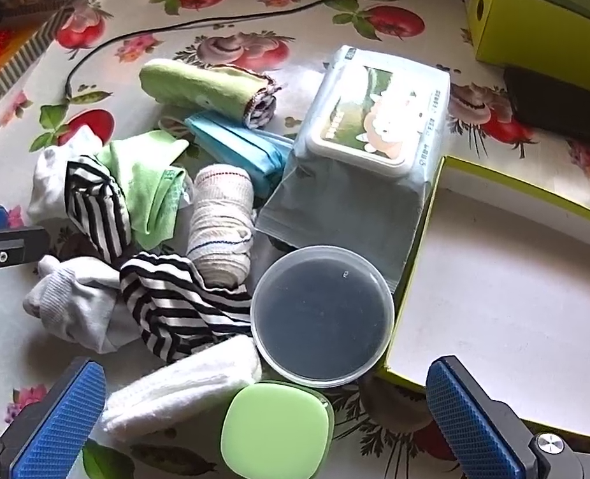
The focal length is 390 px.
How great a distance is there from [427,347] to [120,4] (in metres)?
0.517

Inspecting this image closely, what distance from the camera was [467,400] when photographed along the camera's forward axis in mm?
87

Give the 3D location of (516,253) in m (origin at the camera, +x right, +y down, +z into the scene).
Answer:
(0.161, 0.009, 0.252)

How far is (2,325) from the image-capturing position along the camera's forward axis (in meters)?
0.253

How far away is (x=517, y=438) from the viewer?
69mm

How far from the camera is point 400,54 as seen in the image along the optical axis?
1.163ft

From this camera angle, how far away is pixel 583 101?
31.1 cm

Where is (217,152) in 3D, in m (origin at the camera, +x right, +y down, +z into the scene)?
(-0.056, -0.064, 0.277)

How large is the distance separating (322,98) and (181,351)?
0.185 m

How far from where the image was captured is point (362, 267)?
19.5 cm

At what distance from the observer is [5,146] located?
342 millimetres

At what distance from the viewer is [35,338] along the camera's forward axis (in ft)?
0.812

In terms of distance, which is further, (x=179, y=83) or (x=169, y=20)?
(x=169, y=20)

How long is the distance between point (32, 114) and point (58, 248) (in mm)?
198

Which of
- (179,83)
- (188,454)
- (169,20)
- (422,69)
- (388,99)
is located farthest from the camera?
(169,20)

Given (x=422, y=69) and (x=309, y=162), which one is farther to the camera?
(x=422, y=69)

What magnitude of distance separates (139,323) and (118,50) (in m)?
0.347

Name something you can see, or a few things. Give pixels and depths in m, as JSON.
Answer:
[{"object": "rolled green towel", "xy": [199, 86], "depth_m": 0.278}, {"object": "green cloth", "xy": [143, 184], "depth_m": 0.253}, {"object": "bandage roll", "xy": [222, 222], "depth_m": 0.229}, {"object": "green case", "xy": [277, 436], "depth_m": 0.160}, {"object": "folded white cloth", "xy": [187, 381], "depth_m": 0.187}, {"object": "blue mask", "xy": [237, 146], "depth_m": 0.265}]
